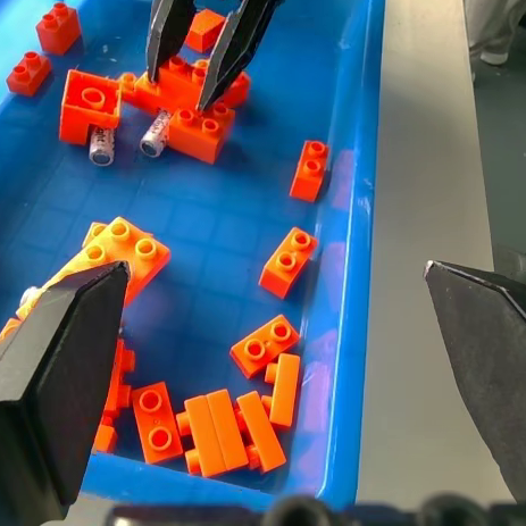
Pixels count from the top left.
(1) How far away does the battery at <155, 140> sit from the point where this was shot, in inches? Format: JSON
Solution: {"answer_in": 10.0}
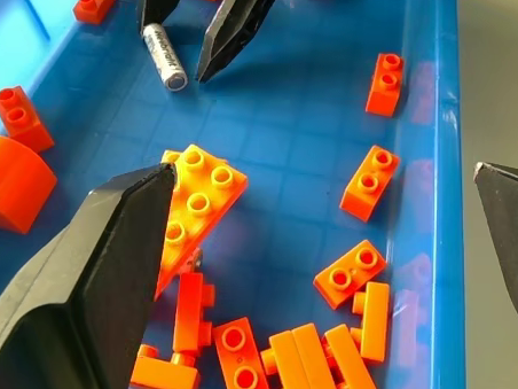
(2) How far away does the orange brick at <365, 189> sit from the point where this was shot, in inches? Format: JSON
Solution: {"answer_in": 8.0}
